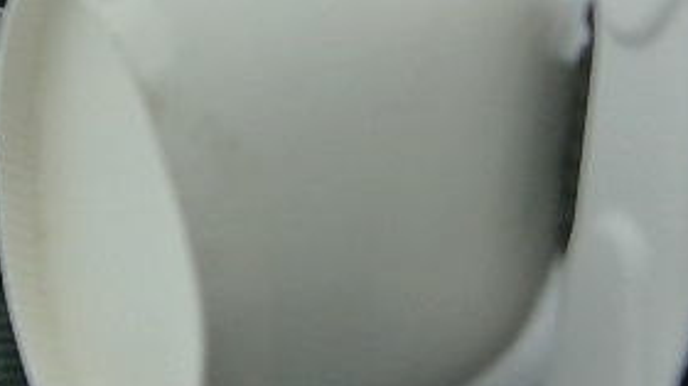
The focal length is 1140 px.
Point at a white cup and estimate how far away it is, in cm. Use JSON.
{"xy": [283, 133], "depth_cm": 8.9}
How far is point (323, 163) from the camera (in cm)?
8.9
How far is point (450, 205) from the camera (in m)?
0.092
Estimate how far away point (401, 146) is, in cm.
9.1
